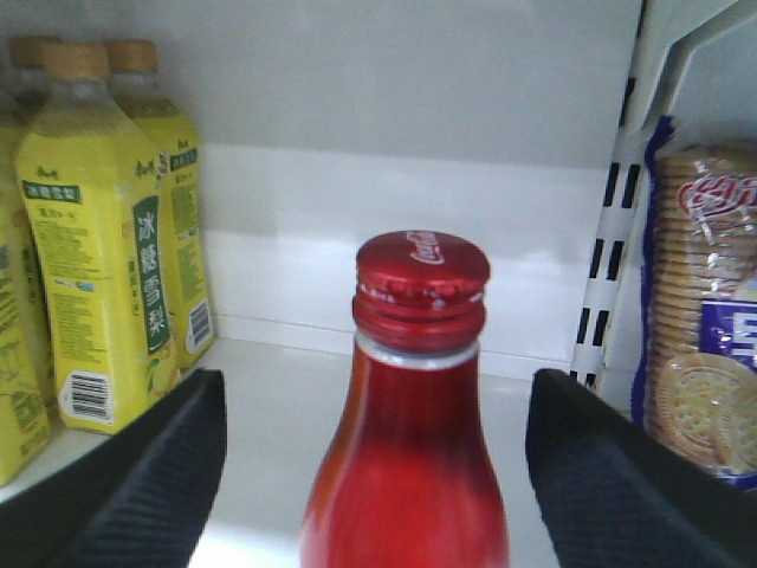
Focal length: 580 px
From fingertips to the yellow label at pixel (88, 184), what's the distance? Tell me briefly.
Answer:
About 23.4cm from the yellow label at pixel (88, 184).
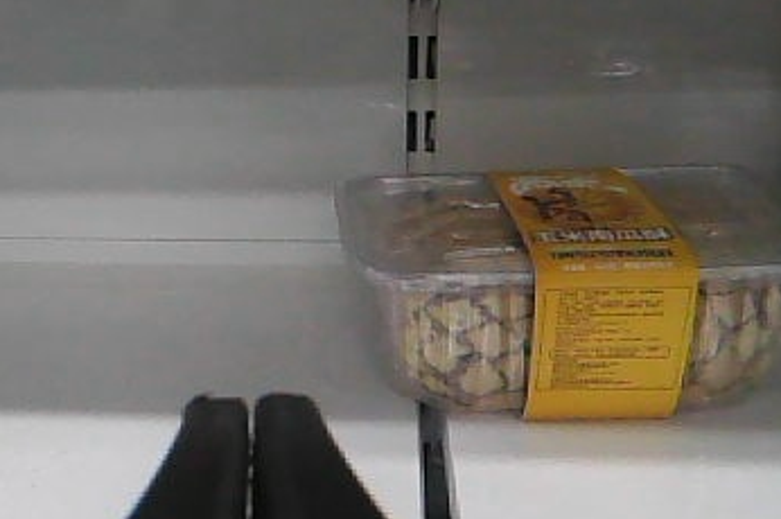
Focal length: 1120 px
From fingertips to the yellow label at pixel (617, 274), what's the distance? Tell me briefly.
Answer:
About 42.7cm from the yellow label at pixel (617, 274).
